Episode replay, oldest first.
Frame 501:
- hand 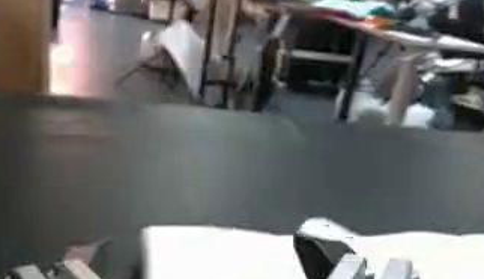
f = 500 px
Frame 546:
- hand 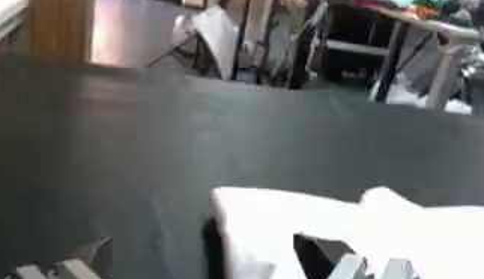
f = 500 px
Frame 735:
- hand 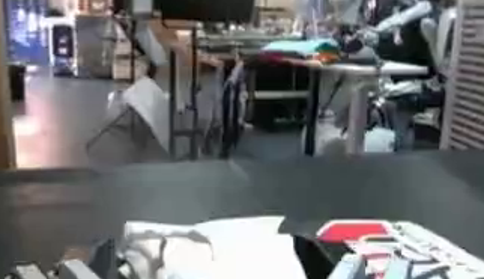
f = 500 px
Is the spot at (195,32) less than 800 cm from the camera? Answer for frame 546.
Yes.

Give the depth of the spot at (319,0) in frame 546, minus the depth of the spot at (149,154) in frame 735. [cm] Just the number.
-108.1

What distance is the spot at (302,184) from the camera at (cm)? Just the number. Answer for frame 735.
63.7

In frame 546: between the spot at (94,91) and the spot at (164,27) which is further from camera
spot at (164,27)

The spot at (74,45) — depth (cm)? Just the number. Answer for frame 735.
613.3

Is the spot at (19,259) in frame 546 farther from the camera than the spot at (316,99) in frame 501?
No.

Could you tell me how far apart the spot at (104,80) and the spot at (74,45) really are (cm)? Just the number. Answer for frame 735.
59.1

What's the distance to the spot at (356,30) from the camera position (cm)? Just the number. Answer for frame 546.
426.8

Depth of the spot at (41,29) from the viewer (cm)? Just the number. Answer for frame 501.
97.3

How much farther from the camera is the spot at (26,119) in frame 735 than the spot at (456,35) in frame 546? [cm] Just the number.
243.7

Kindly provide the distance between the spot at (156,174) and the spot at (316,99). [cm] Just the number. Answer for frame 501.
361.8

